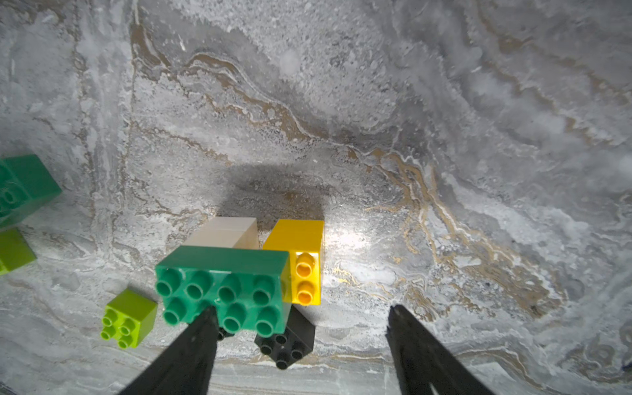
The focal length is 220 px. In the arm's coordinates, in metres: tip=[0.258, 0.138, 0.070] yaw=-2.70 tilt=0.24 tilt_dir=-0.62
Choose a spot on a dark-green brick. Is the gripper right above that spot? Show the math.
Dark-green brick: pixel (224, 290)
Spot straight below the gripper: (313, 285)
Error right in the image ≈ -0.040 m
Error up in the image ≈ 0.007 m, after correcting for the viewing angle (in raw pixels, the point is below the landing spot)
Image right, in the arm's axes = (cos(yaw), sin(yaw)) = (cos(-2.70), sin(-2.70)) = (-0.904, -0.427)
Image up, in the arm's axes = (-sin(yaw), cos(yaw)) = (0.427, -0.904)
Move = error right × image right + error up × image up = -0.040 × (-0.904, -0.427) + 0.007 × (0.427, -0.904) = (0.039, 0.011) m
Goal = tip + move = (0.258, 0.138) + (0.039, 0.011) = (0.297, 0.149) m
Distance to move = √(0.039² + 0.011²) = 0.041 m
Lined up (within 0.02 m)? 0.041 ≥ 0.02, so no
